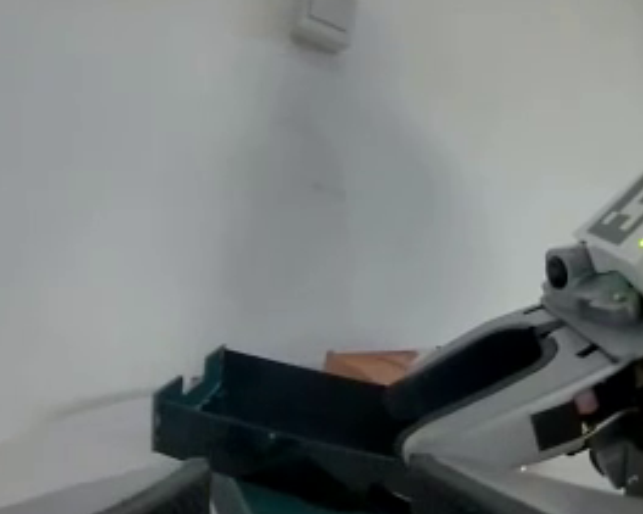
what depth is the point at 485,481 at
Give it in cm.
It's 6.7cm away.
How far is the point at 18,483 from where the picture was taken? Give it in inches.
Its depth is about 8.7in.
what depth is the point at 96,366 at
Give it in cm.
It's about 46.8cm away.
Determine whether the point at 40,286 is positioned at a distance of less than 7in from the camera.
No
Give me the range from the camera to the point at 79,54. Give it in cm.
The depth is 41.0cm.
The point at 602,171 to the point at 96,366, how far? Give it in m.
Best guess: 1.319m.
